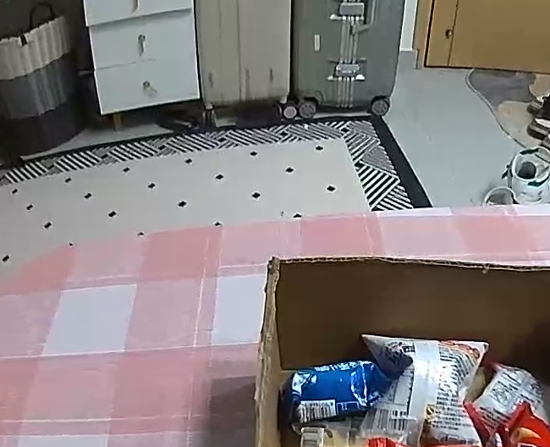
(1) How much distance separates the camera from the point at column 154, row 181? Answer in m.
Solution: It's 1.49 m away.
(2) the point at column 388, row 127 vs the point at column 23, row 318, which is further away
Solution: The point at column 388, row 127 is the farther one.
(3) The point at column 32, row 159 is how far from the camera? Answer in m.
Solution: Its depth is about 1.72 m.
(4) Where along the depth axis is the point at column 516, row 246, counting from the camera? Answer in m.
Solution: Around 0.45 m.
(5) Of the point at column 155, row 124 and the point at column 429, row 72, which is a longer way from the camera?
Solution: The point at column 429, row 72 lies farther out.
(6) Work out how far the point at column 516, row 246 is from the point at column 388, row 127. Answer in m.
Solution: approx 1.29 m
